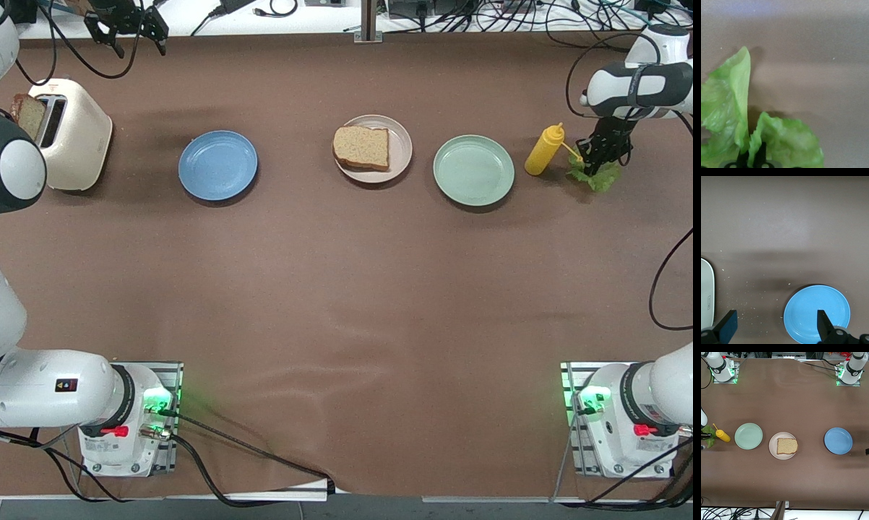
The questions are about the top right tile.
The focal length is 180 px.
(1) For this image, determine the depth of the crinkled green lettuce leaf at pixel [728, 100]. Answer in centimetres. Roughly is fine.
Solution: The crinkled green lettuce leaf at pixel [728, 100] sits 14 centimetres from the camera.
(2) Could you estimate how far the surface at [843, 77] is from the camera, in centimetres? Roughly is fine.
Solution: The camera sees the surface at [843, 77] at a depth of 14 centimetres.
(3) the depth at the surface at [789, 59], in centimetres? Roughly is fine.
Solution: Measured from the camera, the surface at [789, 59] is 13 centimetres away.
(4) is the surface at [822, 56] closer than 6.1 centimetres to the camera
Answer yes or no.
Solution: no
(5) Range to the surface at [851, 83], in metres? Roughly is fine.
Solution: The surface at [851, 83] lies at roughly 0.14 metres from the camera.
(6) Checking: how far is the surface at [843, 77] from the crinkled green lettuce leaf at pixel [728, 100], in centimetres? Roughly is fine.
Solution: A straight line from the surface at [843, 77] to the crinkled green lettuce leaf at pixel [728, 100] would be 9 centimetres long.
